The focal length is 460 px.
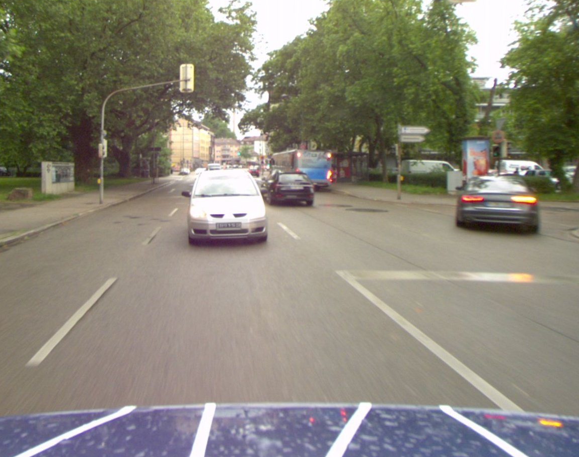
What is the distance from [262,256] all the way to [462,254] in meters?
3.98

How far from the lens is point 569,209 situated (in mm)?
23351

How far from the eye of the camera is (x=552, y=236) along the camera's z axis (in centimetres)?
1359

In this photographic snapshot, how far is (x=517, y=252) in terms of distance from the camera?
413 inches

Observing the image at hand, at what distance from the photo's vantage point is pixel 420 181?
34916 millimetres

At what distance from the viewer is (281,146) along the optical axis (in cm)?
7131

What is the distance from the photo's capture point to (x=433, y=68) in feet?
103

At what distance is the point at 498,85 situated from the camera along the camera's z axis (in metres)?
26.5

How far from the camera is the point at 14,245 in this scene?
10.0m

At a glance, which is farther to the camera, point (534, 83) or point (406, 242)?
point (534, 83)

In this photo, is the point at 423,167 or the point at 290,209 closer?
the point at 290,209

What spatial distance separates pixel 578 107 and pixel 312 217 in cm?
2184

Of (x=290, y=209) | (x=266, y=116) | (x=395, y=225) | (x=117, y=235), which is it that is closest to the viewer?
(x=117, y=235)

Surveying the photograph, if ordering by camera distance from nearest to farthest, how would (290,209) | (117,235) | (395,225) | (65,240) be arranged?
(65,240) → (117,235) → (395,225) → (290,209)

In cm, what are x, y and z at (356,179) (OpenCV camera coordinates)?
(506, -420, 3928)

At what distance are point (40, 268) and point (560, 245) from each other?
1130 centimetres

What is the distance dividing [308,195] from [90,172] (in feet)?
72.3

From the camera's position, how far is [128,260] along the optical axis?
336 inches

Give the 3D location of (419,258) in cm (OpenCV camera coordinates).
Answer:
(226, 49, 911)

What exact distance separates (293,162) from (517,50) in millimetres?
14571

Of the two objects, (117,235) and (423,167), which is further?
(423,167)

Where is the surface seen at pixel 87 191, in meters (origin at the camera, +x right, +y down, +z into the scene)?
(-12.98, -2.31, 27.23)

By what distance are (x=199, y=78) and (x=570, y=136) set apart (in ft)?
69.1
